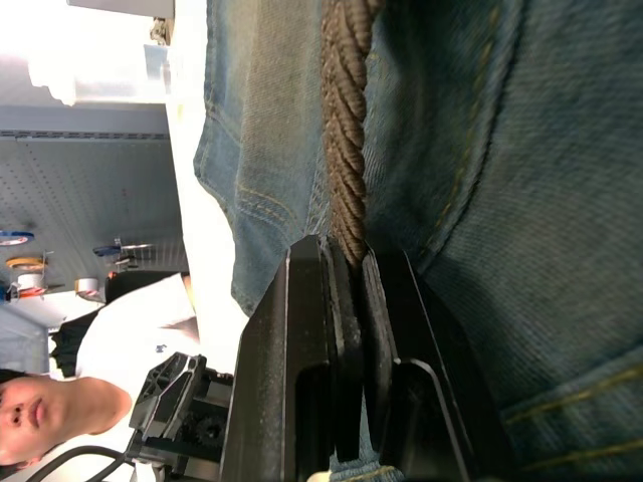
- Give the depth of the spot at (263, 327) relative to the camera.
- 6.5cm.
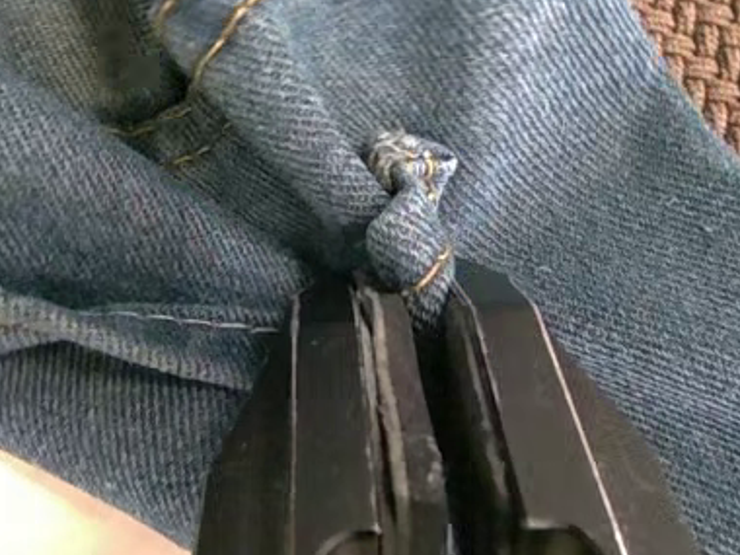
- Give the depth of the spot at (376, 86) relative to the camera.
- 9.3cm.
